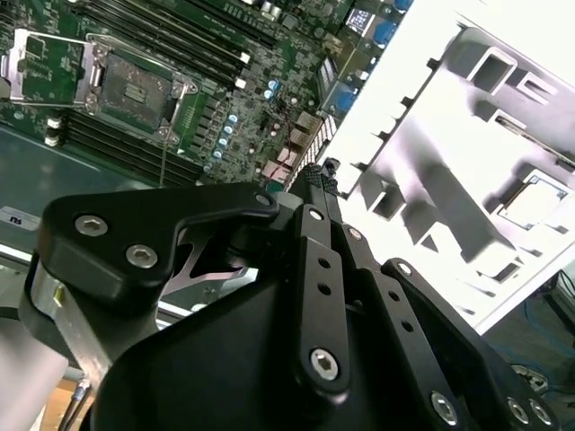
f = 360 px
how much farther the spot at (561, 207) is than the spot at (388, 72): 7.2 cm.
the spot at (84, 159) depth value: 37.0 cm.
distance from camera to the spot at (181, 61): 31.6 cm.
range to the spot at (126, 176): 37.8 cm.
